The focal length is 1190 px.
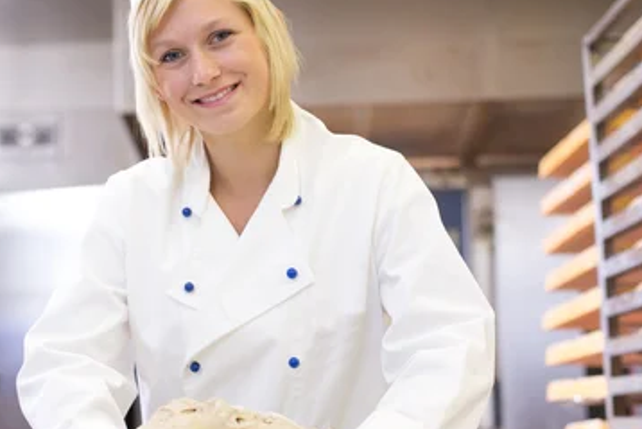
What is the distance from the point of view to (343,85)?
525 cm

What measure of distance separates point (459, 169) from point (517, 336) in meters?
0.94

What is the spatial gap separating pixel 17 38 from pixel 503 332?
285 cm

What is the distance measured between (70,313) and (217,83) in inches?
16.9

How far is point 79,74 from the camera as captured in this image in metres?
5.99

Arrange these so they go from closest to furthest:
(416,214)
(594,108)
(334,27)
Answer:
(416,214)
(594,108)
(334,27)

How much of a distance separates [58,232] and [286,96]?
421cm

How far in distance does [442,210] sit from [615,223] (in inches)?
111

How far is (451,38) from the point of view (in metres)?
5.31

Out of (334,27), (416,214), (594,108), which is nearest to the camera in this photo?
(416,214)

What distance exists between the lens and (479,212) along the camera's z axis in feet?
20.3

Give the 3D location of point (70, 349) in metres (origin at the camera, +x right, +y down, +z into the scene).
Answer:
(-0.39, 0.21, 1.81)

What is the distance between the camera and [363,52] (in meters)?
5.29

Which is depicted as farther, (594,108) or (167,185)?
(594,108)

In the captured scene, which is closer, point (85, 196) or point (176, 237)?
point (176, 237)

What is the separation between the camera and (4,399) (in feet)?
19.1

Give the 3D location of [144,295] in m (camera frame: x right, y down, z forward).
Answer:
(-0.28, 0.13, 1.88)

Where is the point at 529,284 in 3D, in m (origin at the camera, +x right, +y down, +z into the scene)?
(1.03, 0.35, 5.94)

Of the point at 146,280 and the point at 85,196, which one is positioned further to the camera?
the point at 85,196

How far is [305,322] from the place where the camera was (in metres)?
1.84

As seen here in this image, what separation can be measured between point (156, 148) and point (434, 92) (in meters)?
3.34

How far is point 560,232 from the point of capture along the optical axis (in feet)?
14.3

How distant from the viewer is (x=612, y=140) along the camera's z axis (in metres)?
3.53
